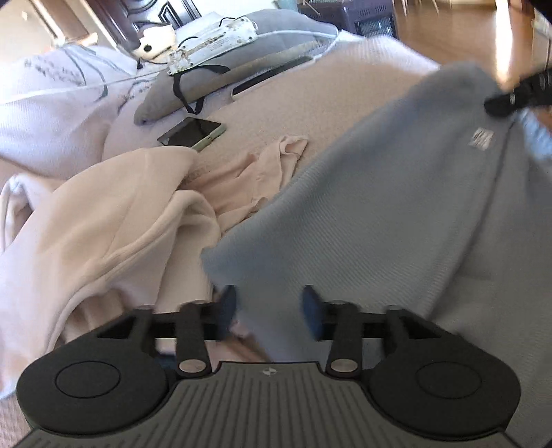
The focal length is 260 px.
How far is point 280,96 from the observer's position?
0.306 meters

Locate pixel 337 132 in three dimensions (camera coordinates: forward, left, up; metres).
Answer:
(0.229, -0.066, 0.093)

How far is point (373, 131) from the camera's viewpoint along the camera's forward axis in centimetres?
18.3

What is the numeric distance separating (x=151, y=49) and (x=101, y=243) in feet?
4.536

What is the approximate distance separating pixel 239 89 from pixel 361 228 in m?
0.340

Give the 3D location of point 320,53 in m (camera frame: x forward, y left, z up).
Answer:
(0.348, -0.086, 0.291)

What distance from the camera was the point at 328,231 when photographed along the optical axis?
6.83 inches

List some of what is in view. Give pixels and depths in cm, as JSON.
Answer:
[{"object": "phone", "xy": [191, 133], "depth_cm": 34.8}, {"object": "thin pink garment", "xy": [248, 176], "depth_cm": 23.2}, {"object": "grey garment", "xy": [397, 214], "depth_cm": 16.3}]

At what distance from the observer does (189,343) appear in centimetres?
7.1

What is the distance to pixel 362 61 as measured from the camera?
0.273 meters

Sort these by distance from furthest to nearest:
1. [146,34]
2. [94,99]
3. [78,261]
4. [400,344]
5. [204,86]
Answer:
1. [146,34]
2. [94,99]
3. [204,86]
4. [78,261]
5. [400,344]

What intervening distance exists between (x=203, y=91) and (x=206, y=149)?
0.543ft

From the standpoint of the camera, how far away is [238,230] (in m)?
0.174

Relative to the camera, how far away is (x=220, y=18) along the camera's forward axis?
1.127 m

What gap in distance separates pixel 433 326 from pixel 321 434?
0.060 meters

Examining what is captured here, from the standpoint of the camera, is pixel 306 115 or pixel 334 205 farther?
pixel 306 115

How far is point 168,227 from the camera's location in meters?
0.172

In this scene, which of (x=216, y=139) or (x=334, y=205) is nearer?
(x=334, y=205)
